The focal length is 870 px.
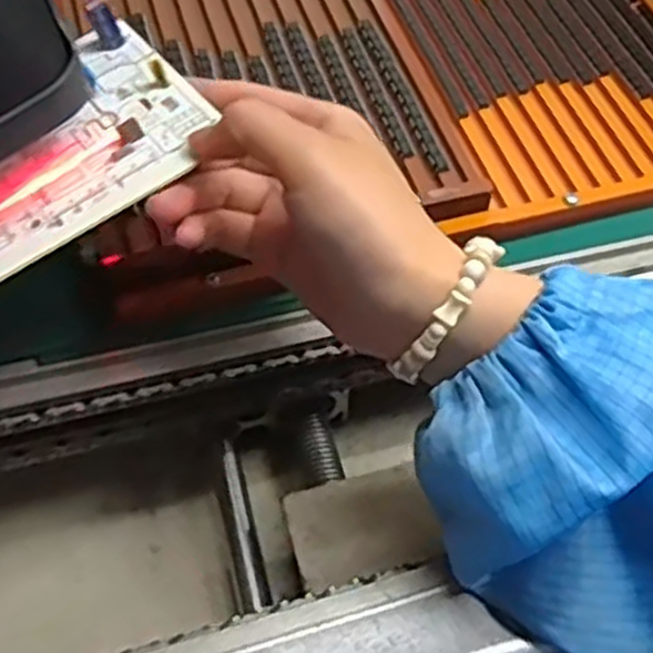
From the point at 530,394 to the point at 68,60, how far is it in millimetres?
195

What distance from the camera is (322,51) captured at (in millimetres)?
476

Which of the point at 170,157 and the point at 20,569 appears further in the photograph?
the point at 20,569

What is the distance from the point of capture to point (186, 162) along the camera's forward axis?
0.326m

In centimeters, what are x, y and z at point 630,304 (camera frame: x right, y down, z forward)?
(10.8, -0.8, 29.9)

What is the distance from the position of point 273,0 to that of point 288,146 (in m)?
0.243

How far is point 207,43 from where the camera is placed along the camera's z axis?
1.573 ft

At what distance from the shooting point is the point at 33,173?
1.131ft

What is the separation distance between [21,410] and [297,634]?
0.159 metres

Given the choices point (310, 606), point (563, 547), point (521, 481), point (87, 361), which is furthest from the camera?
point (87, 361)

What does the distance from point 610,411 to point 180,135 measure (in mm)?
191

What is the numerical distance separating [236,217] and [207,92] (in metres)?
0.053

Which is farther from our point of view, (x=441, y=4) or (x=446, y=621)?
(x=441, y=4)

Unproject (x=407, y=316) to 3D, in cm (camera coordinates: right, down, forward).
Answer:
(2.8, -0.4, 30.1)

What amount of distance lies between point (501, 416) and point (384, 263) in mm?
65

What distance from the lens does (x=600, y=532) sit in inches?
12.20

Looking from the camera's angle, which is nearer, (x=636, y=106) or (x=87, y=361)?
(x=87, y=361)

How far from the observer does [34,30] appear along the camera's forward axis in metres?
0.289

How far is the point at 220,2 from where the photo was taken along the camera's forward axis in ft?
1.644

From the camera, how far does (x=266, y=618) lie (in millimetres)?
340

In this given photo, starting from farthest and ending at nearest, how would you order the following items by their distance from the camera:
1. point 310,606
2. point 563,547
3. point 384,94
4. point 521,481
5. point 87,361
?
point 384,94 → point 87,361 → point 310,606 → point 563,547 → point 521,481

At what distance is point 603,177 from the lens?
45.1 cm

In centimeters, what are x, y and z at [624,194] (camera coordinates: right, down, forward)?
(15.8, -7.0, 44.3)
